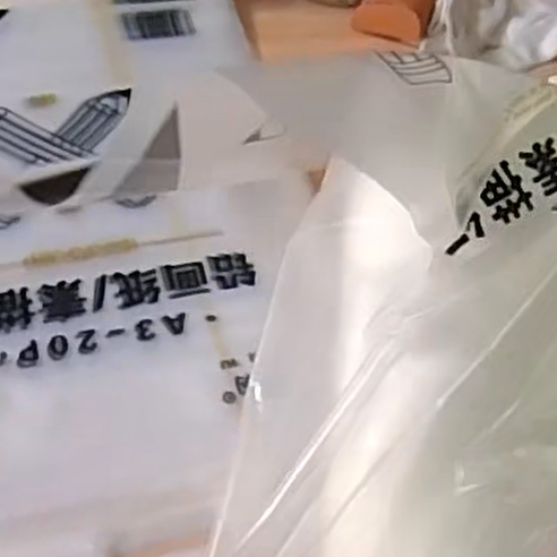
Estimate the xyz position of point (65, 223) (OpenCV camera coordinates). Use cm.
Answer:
(-13.9, -3.6, 55.9)

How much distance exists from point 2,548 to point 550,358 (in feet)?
0.915

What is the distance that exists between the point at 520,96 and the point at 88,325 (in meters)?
0.277

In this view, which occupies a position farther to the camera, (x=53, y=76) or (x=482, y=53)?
(x=482, y=53)

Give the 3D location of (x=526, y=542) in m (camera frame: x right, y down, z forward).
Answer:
(0.091, 0.096, 0.331)

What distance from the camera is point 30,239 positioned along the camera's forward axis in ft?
1.799

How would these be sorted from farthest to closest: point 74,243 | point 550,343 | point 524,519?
point 74,243 → point 550,343 → point 524,519

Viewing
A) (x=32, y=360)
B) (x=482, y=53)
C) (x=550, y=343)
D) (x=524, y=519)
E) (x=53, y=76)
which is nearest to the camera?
(x=524, y=519)

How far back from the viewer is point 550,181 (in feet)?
1.312

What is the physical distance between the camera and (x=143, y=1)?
0.707 metres

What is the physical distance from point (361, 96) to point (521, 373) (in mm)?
147

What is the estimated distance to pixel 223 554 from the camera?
31.1cm

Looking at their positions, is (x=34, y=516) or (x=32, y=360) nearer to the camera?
(x=34, y=516)

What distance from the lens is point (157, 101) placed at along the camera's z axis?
0.640 metres

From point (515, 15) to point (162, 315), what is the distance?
0.462 metres

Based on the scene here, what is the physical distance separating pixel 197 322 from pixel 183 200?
0.101m

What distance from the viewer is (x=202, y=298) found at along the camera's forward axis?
0.543 m

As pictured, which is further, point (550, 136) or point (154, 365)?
point (154, 365)

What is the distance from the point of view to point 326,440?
1.032 feet

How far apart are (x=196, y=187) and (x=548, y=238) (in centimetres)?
28.6

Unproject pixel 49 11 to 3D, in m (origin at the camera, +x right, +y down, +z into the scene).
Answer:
(-0.184, -0.214, 0.675)

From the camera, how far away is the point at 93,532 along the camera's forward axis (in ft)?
1.477

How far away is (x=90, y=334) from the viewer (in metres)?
0.513
